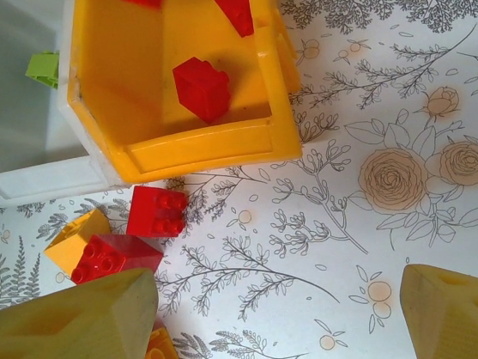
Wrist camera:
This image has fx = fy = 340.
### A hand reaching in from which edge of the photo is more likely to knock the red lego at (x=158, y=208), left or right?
left

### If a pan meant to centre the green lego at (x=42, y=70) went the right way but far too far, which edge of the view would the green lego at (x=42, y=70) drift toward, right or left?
right

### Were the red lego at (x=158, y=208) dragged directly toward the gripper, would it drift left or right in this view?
right

